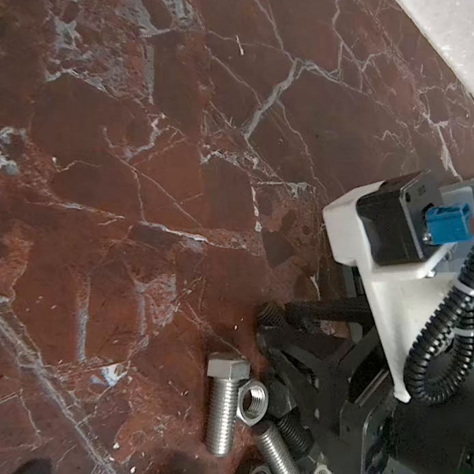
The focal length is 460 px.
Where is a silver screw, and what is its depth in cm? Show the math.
Location: (224, 403)
Endpoints: (227, 454), (229, 354)
Size in pixels = sqrt((229 - 227)^2 + (454 - 354)^2) = 100 px
True size ≈ 5.4 cm
Distance from the camera = focal length * true size / size in pixels = 460 * 5.4 / 100 = 24.8 cm
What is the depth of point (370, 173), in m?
0.397
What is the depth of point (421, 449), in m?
0.213
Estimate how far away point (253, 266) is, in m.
0.297
